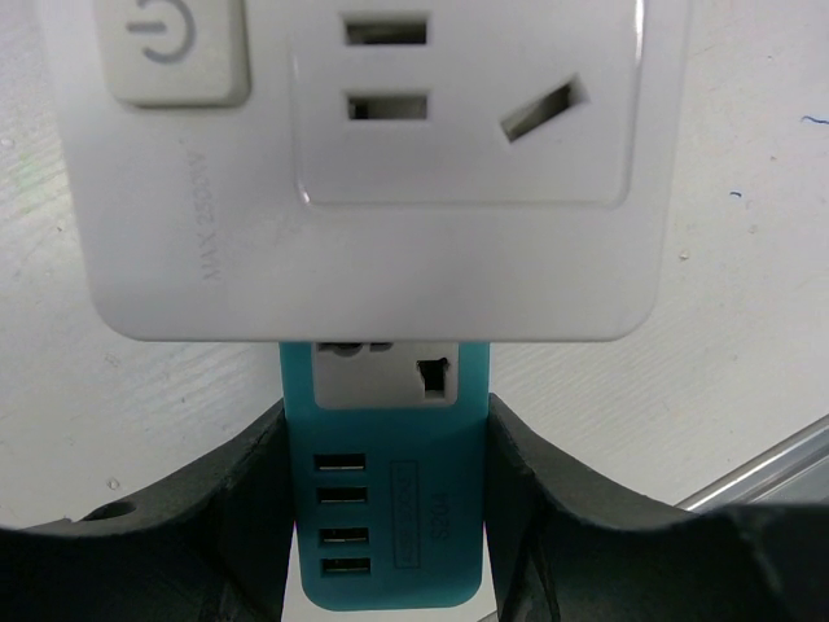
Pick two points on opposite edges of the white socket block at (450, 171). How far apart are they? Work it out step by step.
Physical size ≈ 8.8 cm
Opposite edges: (68, 171), (671, 171)
Size in pixels = 671 − 68 = 603 px
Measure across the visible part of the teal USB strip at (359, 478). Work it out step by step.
Physical size ≈ 4.6 cm
Opposite edges: (293, 479), (484, 477)
Size in pixels = √((484 − 293)² + (479 − 477)²) = 191 px
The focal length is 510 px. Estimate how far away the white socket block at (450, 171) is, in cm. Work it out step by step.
Distance from the camera = focal length × physical size / size in pixels = 510 × 8.8 / 603 = 7.4 cm
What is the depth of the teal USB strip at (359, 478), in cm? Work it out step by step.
Distance from the camera = focal length × physical size / size in pixels = 510 × 4.6 / 191 = 12.3 cm
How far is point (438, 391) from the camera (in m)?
0.118
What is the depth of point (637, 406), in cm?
21.6
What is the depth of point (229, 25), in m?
0.067
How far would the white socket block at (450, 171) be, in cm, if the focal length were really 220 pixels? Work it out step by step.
Distance from the camera = focal length × physical size / size in pixels = 220 × 8.8 / 603 = 3.2 cm
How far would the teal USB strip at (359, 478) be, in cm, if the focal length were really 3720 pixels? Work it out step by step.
Distance from the camera = focal length × physical size / size in pixels = 3720 × 4.6 / 191 = 89.6 cm
